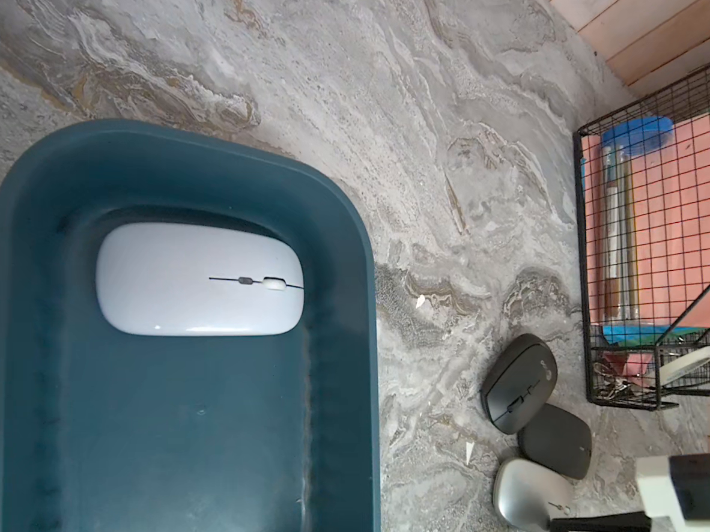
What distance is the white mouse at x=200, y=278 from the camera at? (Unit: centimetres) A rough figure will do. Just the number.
22
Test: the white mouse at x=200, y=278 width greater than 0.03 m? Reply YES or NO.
YES
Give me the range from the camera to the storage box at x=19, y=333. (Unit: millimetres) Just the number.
159
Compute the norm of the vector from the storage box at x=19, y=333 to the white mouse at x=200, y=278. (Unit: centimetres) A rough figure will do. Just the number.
8
